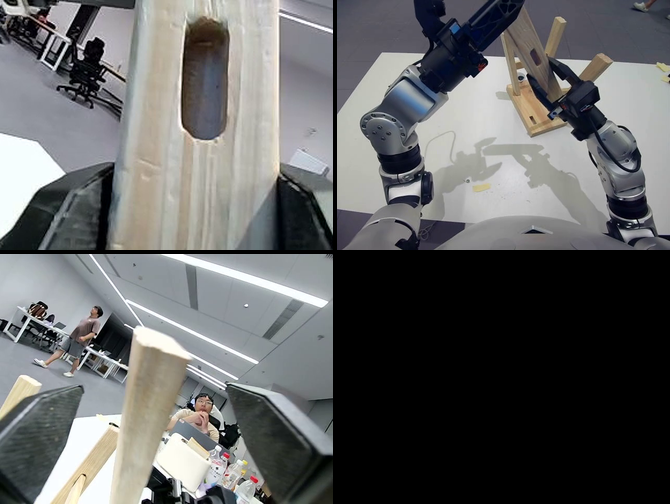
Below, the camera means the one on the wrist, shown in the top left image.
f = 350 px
At what distance from the camera does point 24,219 appear? [mm] Just the number.
Answer:
67
At what distance from the camera does point 112,182 appear? [mm] Just the number.
Answer:
88
At what distance from the camera does point 140,2 appear? [mm] Just the number.
Answer:
98
At what distance from the camera does point 307,174 appear? [mm] Just the number.
Answer:
81
At what distance from the camera does point 260,29 appear? [mm] Just the number.
Answer:
96
At what distance from the camera does point 52,230 appear? [mm] Just the number.
Answer:
64
